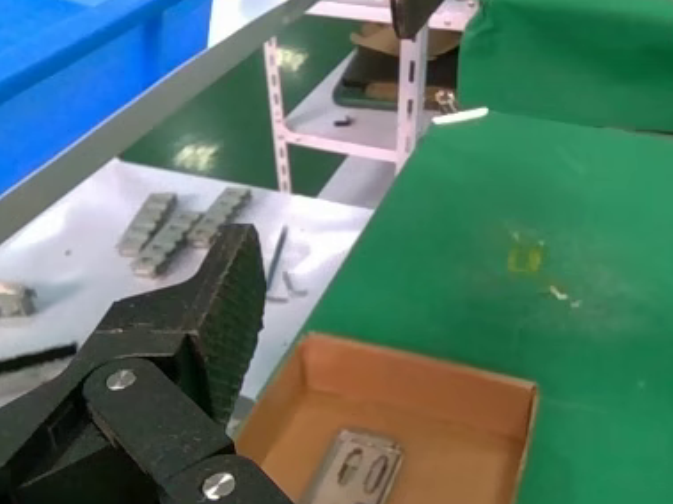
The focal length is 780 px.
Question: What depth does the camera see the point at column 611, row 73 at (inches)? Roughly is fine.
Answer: 52in

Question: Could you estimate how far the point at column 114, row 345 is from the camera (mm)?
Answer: 125mm

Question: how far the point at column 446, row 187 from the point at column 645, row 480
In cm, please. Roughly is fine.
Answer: 39cm

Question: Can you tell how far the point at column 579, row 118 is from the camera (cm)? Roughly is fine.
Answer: 138cm

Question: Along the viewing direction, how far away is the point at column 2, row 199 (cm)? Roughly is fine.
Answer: 34cm

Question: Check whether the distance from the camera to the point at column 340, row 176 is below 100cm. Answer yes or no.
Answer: no

